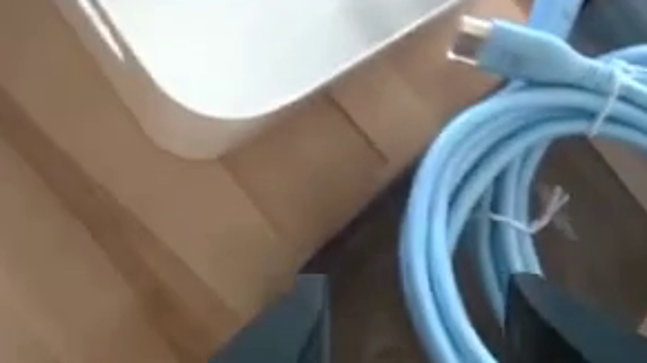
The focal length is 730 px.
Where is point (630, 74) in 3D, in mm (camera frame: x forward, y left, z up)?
(238, -104, 36)

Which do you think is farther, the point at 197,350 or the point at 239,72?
the point at 239,72

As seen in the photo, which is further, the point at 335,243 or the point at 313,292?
the point at 335,243

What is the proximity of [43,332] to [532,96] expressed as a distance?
0.185 meters

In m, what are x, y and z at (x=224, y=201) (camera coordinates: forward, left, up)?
(0.283, 0.038, -0.008)

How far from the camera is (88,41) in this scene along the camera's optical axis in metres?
0.268

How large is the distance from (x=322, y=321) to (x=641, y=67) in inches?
7.91

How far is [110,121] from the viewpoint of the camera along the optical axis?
27.8cm

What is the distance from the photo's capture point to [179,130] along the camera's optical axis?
24.0 centimetres

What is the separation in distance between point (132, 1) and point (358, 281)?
0.142 meters

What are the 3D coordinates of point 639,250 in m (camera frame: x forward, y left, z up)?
(0.326, -0.146, -0.032)

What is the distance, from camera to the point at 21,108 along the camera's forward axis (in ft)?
0.885

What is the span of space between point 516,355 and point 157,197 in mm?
200

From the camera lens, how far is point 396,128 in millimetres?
310

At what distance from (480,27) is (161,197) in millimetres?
132

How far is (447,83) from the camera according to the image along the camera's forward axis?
32.3 cm

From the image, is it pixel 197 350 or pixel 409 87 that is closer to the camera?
pixel 197 350

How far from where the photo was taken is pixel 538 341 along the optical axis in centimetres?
8.8

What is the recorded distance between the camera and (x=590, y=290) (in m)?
0.313

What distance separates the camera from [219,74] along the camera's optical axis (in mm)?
292

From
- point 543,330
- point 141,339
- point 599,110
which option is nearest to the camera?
point 543,330

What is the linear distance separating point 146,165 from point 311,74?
0.253 ft

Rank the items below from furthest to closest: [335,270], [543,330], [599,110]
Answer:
[335,270], [599,110], [543,330]
